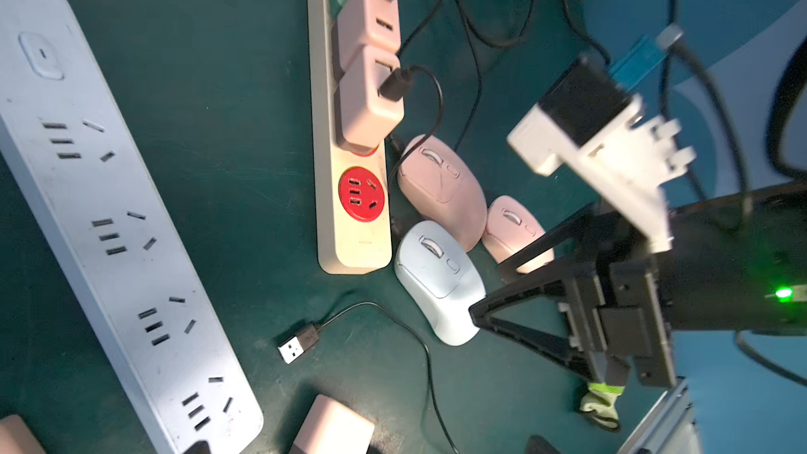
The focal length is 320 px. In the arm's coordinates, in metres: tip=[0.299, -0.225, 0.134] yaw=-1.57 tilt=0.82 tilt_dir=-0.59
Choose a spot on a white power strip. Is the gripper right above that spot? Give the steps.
White power strip: at (93, 232)
Spot straight below the gripper: (268, 383)
Offset right in the picture ≈ -0.087 m
Offset up in the picture ≈ 0.070 m
Picture right, in the arm's axes = (cos(yaw), sin(yaw)) = (cos(-1.57), sin(-1.57)) = (0.001, -1.000)
Picture up, in the arm's axes = (-sin(yaw), cos(yaw)) = (1.000, 0.001)
Move = offset right × picture right + offset up × picture up = -0.087 × (0.001, -1.000) + 0.070 × (1.000, 0.001) = (0.070, 0.087) m
Goal = tip + move = (0.299, -0.225) + (0.070, 0.087) = (0.369, -0.138) m
Length of the move = √(0.070² + 0.087²) = 0.112 m
Lined up (within 0.02 m)? 0.112 ≥ 0.02, so no
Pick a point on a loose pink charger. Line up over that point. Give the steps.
Loose pink charger: at (332, 442)
Spot straight below the gripper: (268, 383)
Offset right in the picture ≈ 0.033 m
Offset up in the picture ≈ -0.031 m
Picture right, in the arm's axes = (cos(yaw), sin(yaw)) = (cos(-1.57), sin(-1.57)) = (0.001, -1.000)
Picture up, in the arm's axes = (-sin(yaw), cos(yaw)) = (1.000, 0.001)
Move = offset right × picture right + offset up × picture up = 0.033 × (0.001, -1.000) + (-0.031) × (1.000, 0.001) = (-0.031, -0.033) m
Goal = tip + move = (0.299, -0.225) + (-0.031, -0.033) = (0.268, -0.258) m
Length of the move = √((-0.031)² + (-0.033)²) = 0.045 m
Already lined up (within 0.02 m)? 0.045 ≥ 0.02, so no
